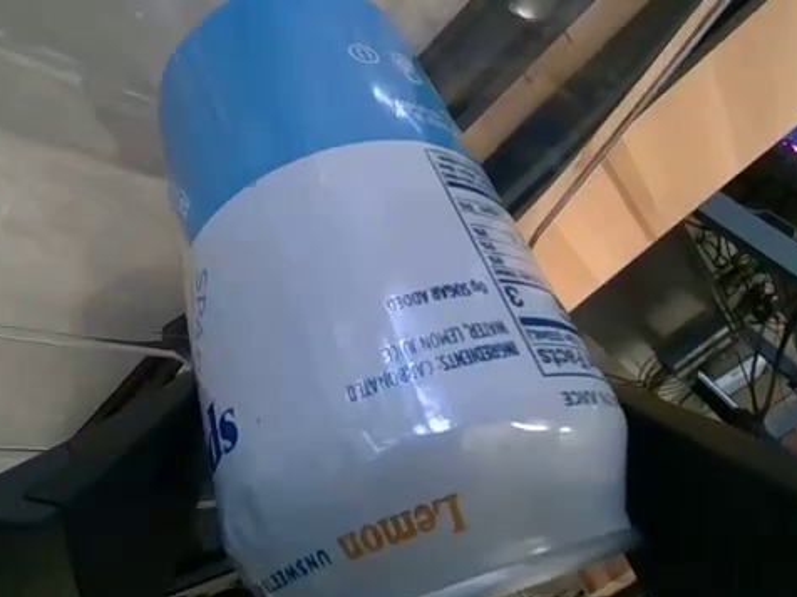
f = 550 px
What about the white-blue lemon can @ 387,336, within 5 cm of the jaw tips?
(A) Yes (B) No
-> A
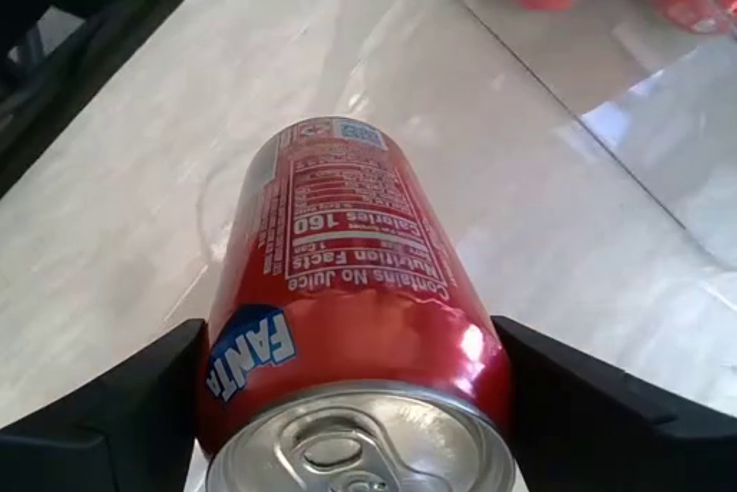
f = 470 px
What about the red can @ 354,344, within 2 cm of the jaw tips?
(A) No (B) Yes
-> A
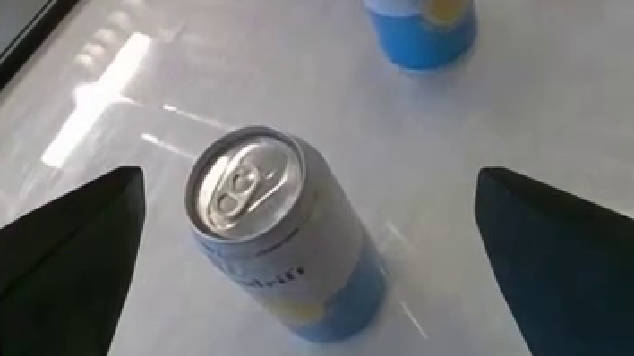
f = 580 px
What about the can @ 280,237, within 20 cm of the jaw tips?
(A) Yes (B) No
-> A
